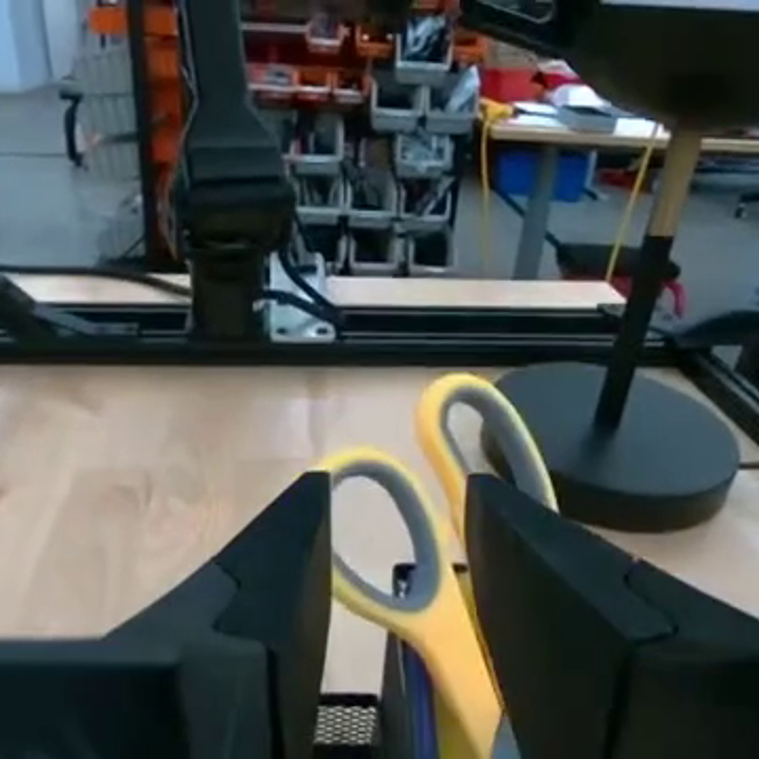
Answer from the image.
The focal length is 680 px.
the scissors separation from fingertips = 8 centimetres
